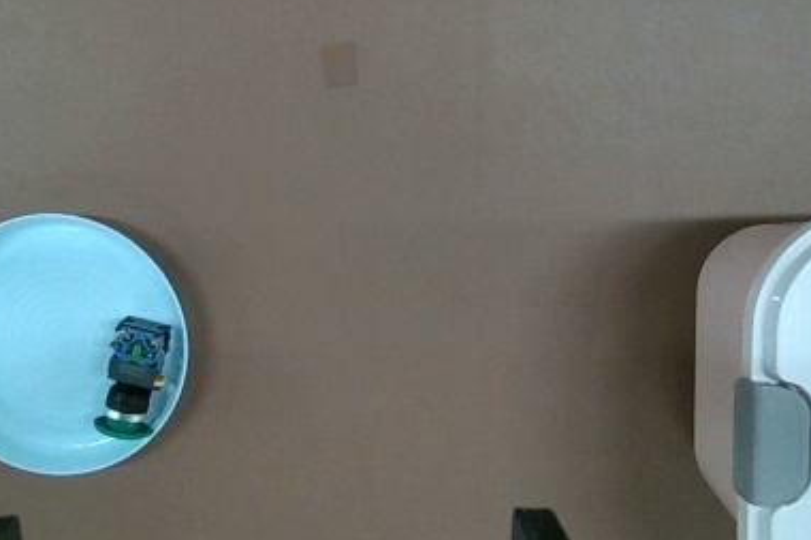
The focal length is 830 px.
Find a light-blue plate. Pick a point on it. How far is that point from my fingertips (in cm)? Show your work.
Where the fingertips would meet: pixel (272, 526), depth ≈ 16.4 cm
Light-blue plate: pixel (30, 299), depth ≈ 58.4 cm
Ahead = object depth - fingertip depth = 58.4 - 16.4 = 42.0 cm
Right of the fingertips ≈ -19.7 cm
Down from the fingertips ≈ -0.2 cm
Distance = √(ahead² + right² + down²) = √(42.0² + (-19.7)² + (-0.2)²) = 46.4 cm
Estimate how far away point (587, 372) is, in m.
0.577
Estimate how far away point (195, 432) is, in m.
0.591
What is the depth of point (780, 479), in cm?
42.0
